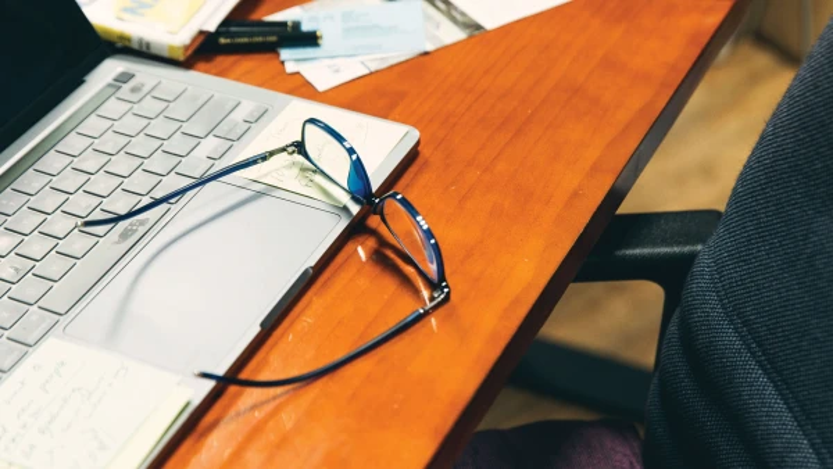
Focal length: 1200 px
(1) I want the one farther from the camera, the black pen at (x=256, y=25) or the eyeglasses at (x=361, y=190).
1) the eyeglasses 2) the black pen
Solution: 2)
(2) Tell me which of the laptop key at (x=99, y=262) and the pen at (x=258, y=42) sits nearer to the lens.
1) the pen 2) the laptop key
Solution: 2)
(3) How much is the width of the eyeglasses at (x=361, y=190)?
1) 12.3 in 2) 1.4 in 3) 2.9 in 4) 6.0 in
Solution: 4)
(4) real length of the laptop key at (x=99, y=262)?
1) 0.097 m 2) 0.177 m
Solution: 1)
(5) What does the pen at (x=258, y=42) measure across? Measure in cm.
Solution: 1.2 cm
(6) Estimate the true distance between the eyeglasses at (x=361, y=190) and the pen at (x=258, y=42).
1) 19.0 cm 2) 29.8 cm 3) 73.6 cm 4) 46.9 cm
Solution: 1)
